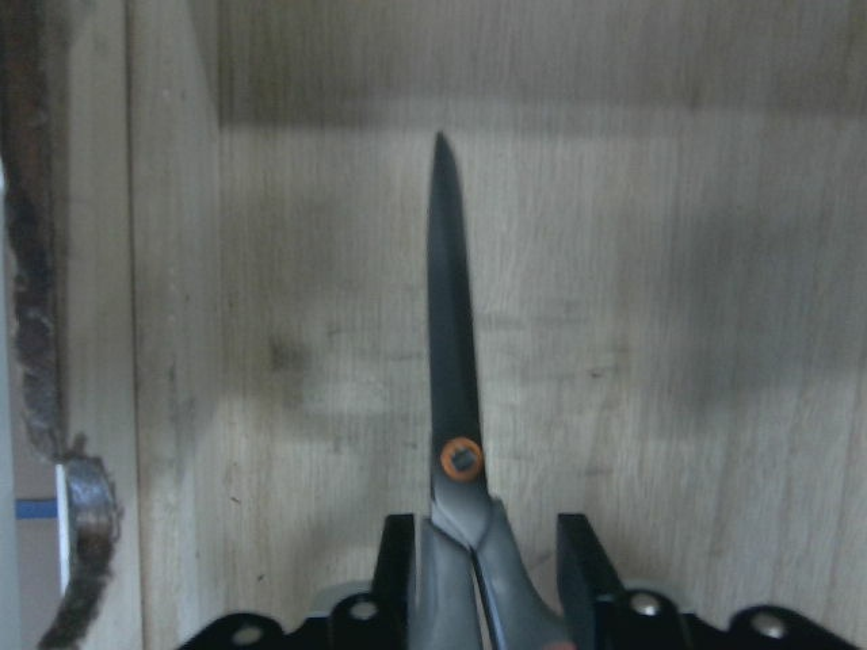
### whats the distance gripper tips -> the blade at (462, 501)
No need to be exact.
about 1 inch

